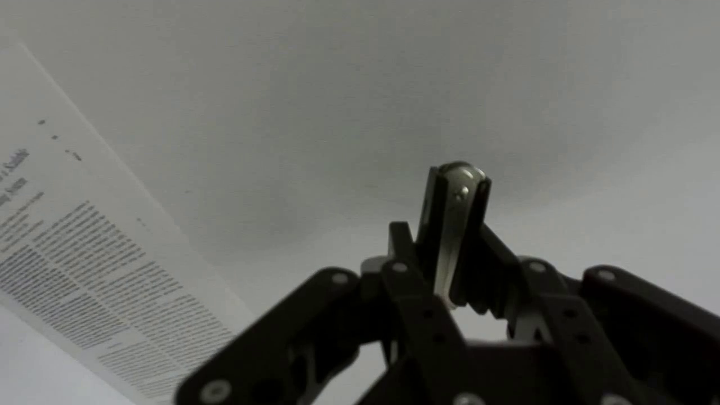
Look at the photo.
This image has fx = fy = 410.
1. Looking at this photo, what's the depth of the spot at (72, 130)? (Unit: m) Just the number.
0.229
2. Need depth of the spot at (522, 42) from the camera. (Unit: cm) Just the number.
15.5
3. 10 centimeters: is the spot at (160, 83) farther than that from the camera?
yes
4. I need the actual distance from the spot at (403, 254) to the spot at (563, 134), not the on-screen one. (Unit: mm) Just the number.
89
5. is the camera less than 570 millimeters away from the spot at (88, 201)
yes
